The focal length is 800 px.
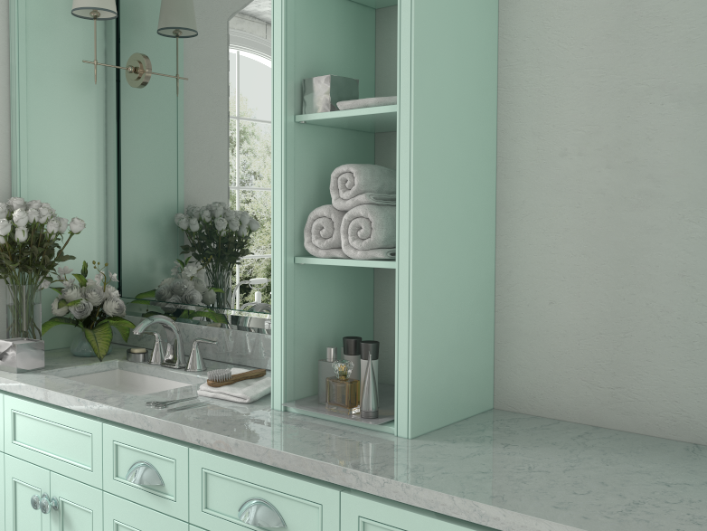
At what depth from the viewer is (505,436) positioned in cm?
212

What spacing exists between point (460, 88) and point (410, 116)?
251mm

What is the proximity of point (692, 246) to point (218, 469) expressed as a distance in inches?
53.1

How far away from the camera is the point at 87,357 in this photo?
3.21 metres

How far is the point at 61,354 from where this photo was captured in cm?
328

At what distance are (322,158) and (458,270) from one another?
0.56 meters

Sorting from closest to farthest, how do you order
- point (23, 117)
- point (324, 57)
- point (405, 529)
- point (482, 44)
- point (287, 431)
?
point (405, 529) < point (287, 431) < point (482, 44) < point (324, 57) < point (23, 117)

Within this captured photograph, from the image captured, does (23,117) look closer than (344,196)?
No

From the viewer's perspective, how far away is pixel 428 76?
2073 millimetres

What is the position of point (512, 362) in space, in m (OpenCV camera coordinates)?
(0.47, 0.28, 2.38)

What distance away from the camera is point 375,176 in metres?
2.26

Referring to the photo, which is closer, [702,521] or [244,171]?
[702,521]

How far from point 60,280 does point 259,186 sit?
3.20ft

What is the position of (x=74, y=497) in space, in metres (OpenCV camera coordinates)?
(-0.89, 0.74, 2.55)

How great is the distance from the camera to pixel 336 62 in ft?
8.13

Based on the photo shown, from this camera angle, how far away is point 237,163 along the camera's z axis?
3052 mm

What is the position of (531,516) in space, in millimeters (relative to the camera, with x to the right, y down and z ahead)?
(340, 480, 1558)

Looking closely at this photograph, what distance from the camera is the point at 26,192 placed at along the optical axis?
3.26 meters

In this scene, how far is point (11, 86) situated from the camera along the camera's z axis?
10.6ft

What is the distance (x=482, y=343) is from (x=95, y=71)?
197 cm

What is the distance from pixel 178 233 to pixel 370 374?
140 cm

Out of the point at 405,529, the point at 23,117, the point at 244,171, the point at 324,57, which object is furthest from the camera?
the point at 23,117
